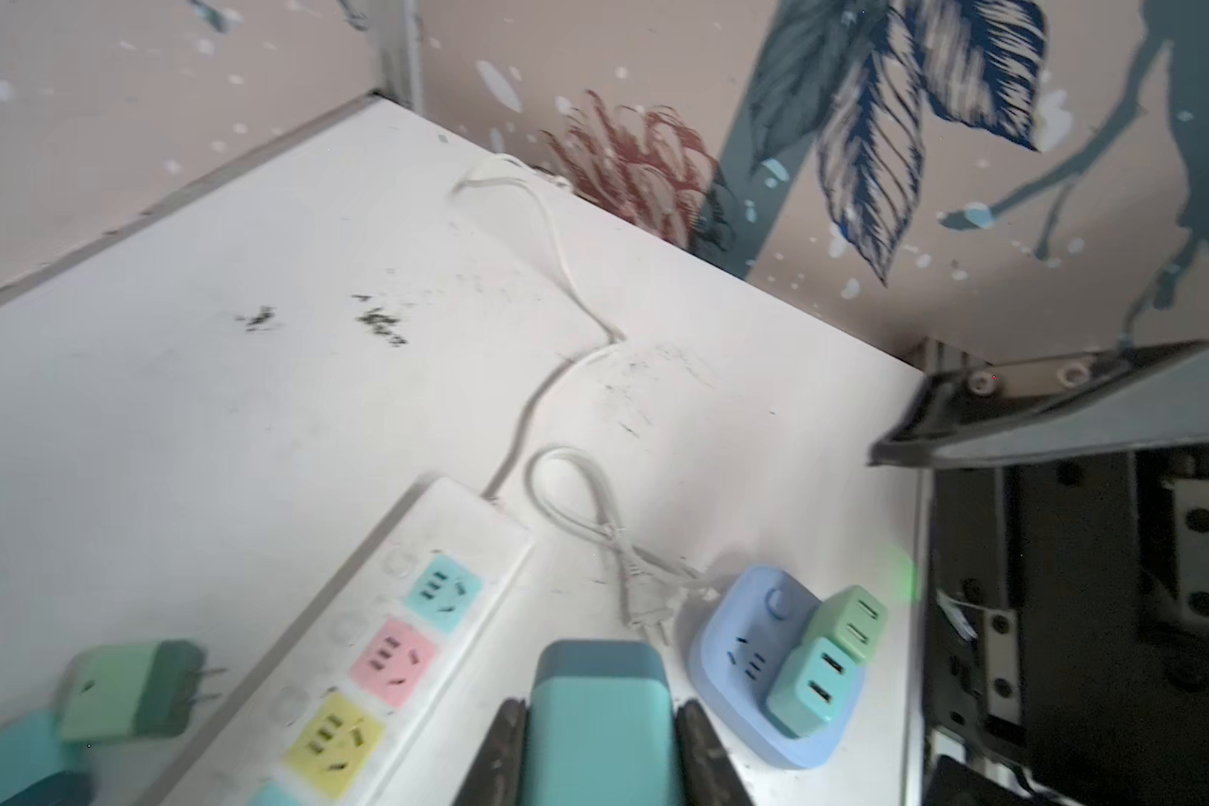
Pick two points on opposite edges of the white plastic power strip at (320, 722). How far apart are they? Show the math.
Actual span ≈ 7.8 cm
Edge pixels: (267, 677), (387, 778)
Span in the image = sqrt((387 - 267)^2 + (778 - 677)^2) = 157 px
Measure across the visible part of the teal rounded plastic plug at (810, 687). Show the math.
Actual span ≈ 5.3 cm
Edge pixels: (779, 724), (843, 650)
Span in the image = sqrt((843 - 779)^2 + (724 - 650)^2) = 98 px
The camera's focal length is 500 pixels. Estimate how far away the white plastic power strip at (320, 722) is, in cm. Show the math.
Distance from the camera = focal length * actual span / span in the image = 500 * 7.8 / 157 = 24.8 cm
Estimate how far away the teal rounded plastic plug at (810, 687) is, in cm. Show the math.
Distance from the camera = focal length * actual span / span in the image = 500 * 5.3 / 98 = 27.0 cm
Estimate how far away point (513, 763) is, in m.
0.078
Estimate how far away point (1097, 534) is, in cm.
14.2
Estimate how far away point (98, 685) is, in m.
0.245
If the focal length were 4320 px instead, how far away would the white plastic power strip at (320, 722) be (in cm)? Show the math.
Distance from the camera = focal length * actual span / span in the image = 4320 * 7.8 / 157 = 214.6 cm
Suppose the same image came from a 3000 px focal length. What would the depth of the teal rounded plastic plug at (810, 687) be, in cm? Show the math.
Distance from the camera = focal length * actual span / span in the image = 3000 * 5.3 / 98 = 162.2 cm
